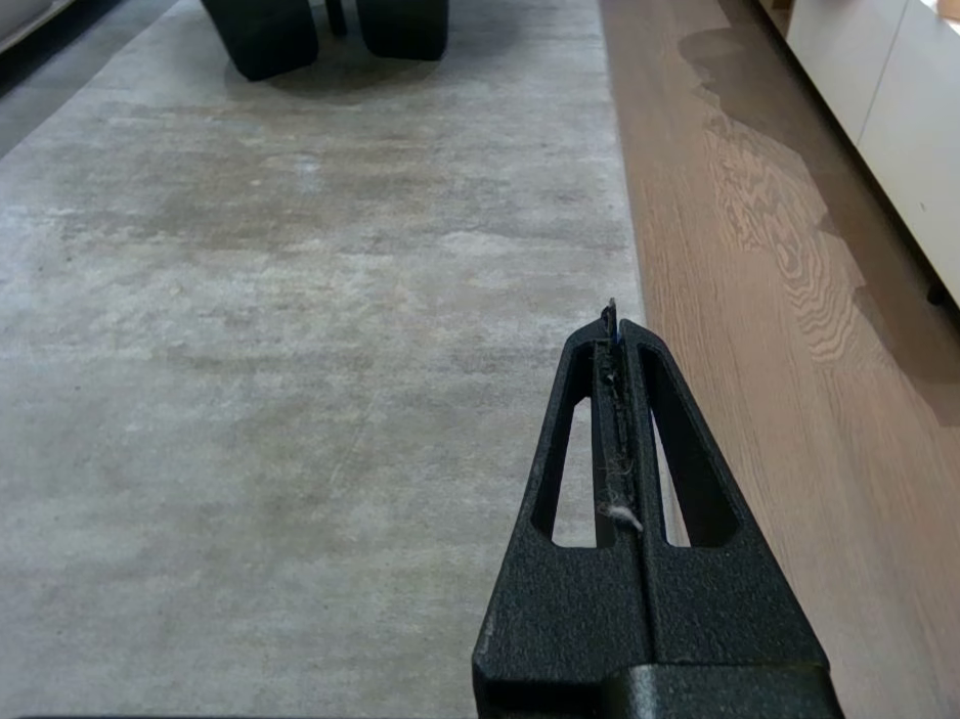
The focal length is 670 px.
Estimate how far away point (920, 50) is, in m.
1.10
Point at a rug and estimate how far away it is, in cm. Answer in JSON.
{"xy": [253, 287], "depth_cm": 119.4}
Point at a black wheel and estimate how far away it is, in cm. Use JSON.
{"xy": [417, 32], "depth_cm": 182.6}
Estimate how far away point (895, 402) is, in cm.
102.6
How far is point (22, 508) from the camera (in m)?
0.89
